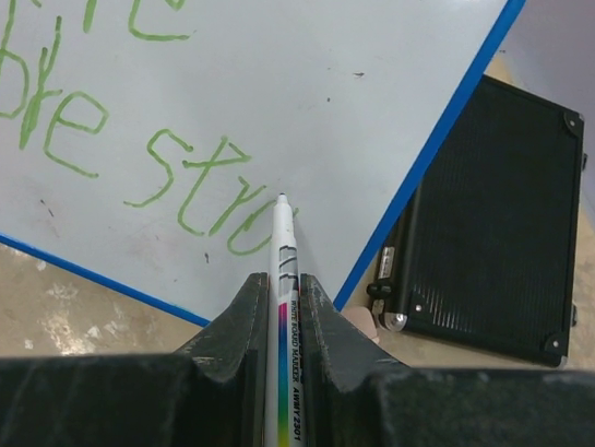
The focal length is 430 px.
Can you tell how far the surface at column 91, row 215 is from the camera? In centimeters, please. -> Relative to the camera, the surface at column 91, row 215 sits at a depth of 19.9 centimeters.
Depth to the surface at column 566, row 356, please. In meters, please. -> The distance from the camera to the surface at column 566, row 356 is 0.432 meters.
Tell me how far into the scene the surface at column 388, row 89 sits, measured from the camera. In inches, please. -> The depth of the surface at column 388, row 89 is 6.4 inches.
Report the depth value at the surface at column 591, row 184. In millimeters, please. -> From where the picture was taken, the surface at column 591, row 184 is about 562 millimeters away.
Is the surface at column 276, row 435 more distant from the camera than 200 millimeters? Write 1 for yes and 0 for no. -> 0
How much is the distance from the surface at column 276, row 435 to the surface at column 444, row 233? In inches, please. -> The real-world distance between the surface at column 276, row 435 and the surface at column 444, row 233 is approximately 14.5 inches.
